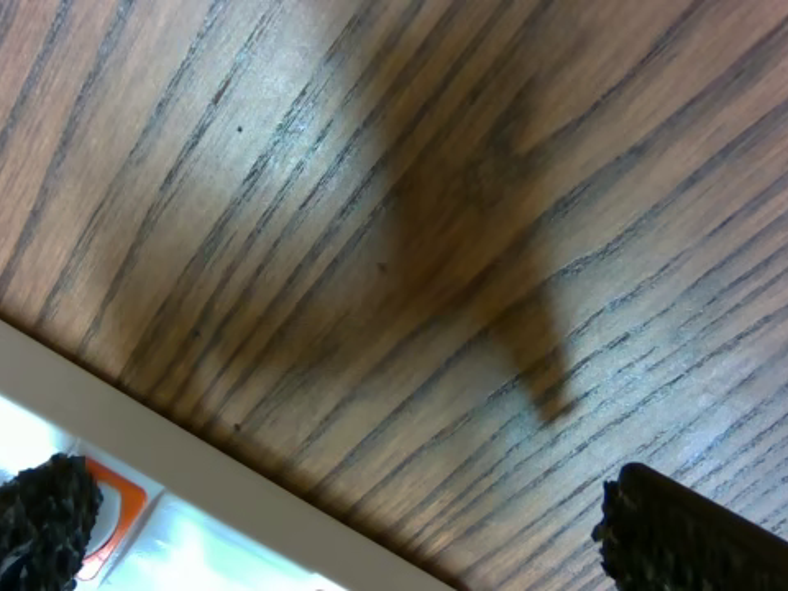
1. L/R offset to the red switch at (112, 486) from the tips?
4.5 cm left.
